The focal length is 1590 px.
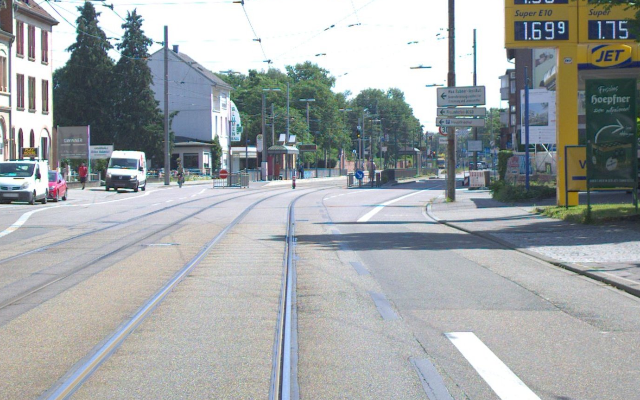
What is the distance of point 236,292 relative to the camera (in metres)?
19.4

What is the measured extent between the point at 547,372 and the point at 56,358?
3948mm

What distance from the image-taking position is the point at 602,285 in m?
20.3

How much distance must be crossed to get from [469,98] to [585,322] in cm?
4592

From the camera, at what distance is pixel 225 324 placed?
15.5m

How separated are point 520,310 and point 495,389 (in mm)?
5695

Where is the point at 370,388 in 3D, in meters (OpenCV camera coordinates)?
(0.35, 1.30, 11.08)

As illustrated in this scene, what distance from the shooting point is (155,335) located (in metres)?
14.7

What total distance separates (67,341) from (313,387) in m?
3.67

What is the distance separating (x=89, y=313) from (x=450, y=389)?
6.64m

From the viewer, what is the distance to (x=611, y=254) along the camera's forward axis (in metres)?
26.6

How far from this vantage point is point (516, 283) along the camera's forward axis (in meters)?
20.3

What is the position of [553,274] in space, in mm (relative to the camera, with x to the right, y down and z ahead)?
(3276, 1038, 22376)

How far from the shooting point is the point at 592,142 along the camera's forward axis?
4416 cm

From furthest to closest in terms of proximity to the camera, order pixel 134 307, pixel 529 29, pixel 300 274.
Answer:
pixel 529 29 → pixel 300 274 → pixel 134 307

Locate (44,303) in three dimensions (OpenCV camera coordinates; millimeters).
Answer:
(-3134, 1174, 18070)

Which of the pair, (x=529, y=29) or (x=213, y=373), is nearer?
(x=213, y=373)

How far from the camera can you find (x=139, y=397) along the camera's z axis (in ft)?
34.8

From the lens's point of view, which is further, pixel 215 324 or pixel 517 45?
pixel 517 45

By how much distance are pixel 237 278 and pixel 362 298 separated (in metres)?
3.60

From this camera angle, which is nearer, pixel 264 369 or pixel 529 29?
pixel 264 369

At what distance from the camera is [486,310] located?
55.0ft

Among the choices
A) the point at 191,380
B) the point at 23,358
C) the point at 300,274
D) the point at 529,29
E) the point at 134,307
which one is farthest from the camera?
the point at 529,29
